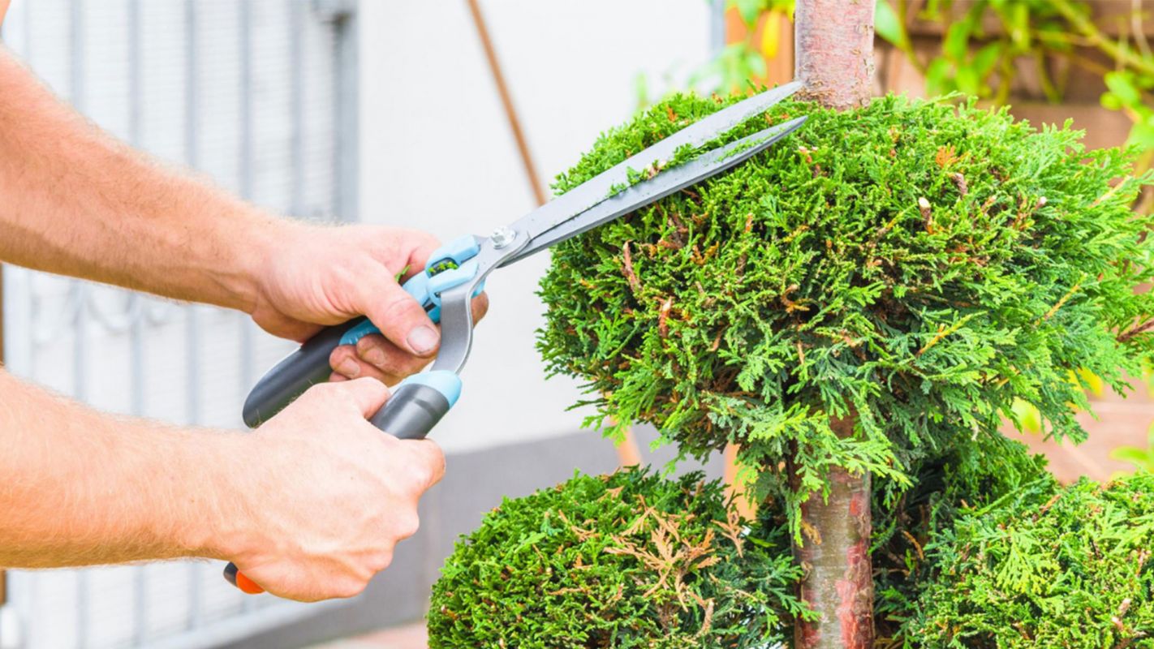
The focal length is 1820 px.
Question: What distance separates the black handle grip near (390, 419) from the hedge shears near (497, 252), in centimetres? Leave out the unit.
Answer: 15.8

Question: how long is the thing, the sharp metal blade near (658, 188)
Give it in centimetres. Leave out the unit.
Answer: 21.7

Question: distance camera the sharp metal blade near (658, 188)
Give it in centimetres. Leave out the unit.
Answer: 117.4

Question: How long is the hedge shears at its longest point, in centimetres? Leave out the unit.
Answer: 50.0

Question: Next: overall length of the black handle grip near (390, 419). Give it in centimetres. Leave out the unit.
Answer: 17.8

